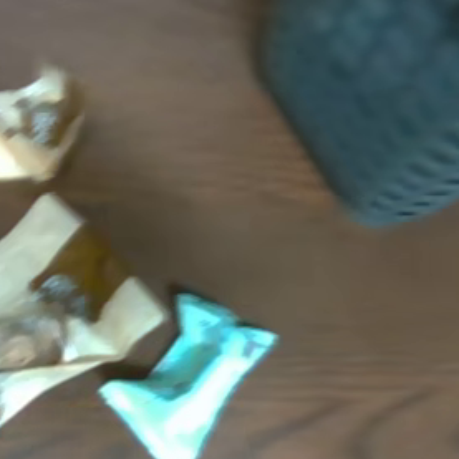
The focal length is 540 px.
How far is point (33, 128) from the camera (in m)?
0.416
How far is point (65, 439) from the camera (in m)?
0.391
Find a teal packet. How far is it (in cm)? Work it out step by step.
Location: (166, 405)
Edge pixels: (138, 439), (226, 308)
Size in the image = √((226 - 138)² + (439 - 308)²) = 158 px
Physical size ≈ 11.4 cm
Depth = focal length · physical size / size in the image = 540 · 11.4 / 158 = 39.0 cm
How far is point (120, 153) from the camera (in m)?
0.476
